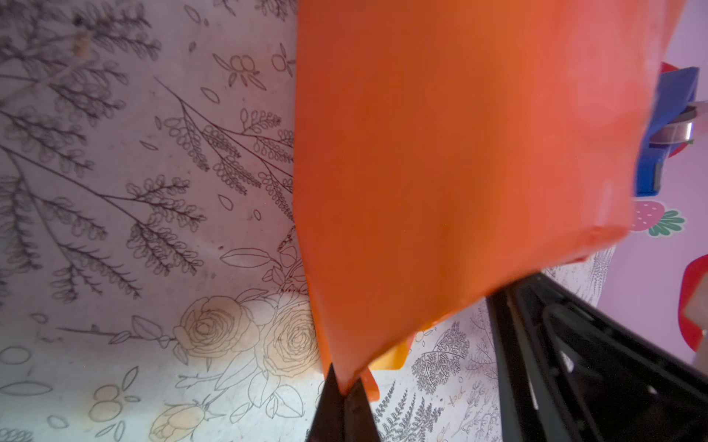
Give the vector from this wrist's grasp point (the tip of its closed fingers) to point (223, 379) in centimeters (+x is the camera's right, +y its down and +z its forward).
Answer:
(-5.3, 1.0, 1.1)

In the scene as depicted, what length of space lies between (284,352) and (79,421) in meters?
0.071

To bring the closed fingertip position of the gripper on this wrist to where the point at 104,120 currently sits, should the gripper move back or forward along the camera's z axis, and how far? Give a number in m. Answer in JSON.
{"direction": "back", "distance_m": 0.020}

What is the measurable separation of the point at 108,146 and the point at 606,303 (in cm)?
73.0

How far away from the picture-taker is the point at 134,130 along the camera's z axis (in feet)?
0.260

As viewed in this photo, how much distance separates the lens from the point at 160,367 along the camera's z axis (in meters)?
0.094

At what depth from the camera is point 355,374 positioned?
0.277ft

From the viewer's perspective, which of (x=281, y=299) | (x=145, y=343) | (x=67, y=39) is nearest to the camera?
(x=67, y=39)

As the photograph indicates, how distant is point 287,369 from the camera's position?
12.2 cm

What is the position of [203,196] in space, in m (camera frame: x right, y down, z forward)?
(-0.053, -0.012, 0.092)

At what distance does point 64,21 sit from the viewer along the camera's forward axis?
0.068 metres

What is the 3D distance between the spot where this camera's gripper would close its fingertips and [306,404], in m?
0.056

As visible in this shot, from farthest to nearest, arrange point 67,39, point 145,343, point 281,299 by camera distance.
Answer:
point 281,299, point 145,343, point 67,39

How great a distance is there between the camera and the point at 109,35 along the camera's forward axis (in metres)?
0.073

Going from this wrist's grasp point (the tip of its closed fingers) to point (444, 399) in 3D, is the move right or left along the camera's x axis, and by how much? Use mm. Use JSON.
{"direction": "right", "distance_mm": 84}

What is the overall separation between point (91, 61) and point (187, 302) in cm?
7.7

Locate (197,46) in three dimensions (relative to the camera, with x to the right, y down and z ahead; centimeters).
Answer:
(-5.1, -5.8, 8.4)

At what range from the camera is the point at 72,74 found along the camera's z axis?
7.1cm

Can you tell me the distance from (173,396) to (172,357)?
0.016m

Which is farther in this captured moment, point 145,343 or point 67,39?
point 145,343

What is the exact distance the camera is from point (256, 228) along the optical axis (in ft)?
0.342

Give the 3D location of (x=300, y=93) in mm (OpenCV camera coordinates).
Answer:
(-18, -51, 99)

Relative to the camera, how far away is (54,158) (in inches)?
2.80

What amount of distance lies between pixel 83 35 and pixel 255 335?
0.110 m

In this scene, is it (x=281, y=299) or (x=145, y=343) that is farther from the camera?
(x=281, y=299)

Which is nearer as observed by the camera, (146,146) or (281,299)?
(146,146)
